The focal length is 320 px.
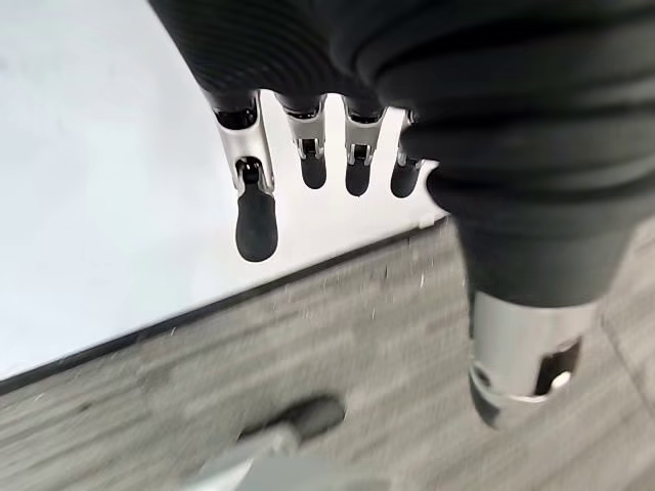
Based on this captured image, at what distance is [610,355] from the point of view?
0.72 m

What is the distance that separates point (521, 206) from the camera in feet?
0.18

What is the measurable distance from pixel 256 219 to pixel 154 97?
0.562ft

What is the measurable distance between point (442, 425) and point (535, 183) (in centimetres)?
64.9

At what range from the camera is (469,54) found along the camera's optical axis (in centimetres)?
4.9

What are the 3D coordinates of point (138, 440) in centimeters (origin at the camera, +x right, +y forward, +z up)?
(-29.9, 49.1, -27.0)

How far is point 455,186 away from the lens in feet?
0.21

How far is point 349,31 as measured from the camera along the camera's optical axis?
0.06 metres

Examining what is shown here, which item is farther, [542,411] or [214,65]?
[542,411]

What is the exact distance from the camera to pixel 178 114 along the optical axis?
24.2 centimetres

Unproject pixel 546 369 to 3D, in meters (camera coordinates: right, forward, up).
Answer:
(0.053, 0.080, -0.026)

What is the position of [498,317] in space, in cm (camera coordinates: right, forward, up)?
(4.0, 7.7, -1.3)

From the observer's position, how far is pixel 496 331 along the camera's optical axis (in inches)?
3.10

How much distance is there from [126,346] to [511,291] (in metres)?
0.60

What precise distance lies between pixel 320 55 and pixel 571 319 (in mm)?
80

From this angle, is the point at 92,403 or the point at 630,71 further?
the point at 92,403

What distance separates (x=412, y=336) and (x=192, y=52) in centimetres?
61.4

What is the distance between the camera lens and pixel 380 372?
23.46 inches

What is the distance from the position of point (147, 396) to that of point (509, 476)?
25.76 inches

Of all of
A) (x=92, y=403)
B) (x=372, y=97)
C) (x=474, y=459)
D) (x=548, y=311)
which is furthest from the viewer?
(x=474, y=459)

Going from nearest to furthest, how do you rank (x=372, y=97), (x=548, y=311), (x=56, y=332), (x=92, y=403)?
1. (x=548, y=311)
2. (x=372, y=97)
3. (x=56, y=332)
4. (x=92, y=403)

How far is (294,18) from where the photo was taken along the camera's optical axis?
63mm

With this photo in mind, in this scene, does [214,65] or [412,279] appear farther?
[412,279]
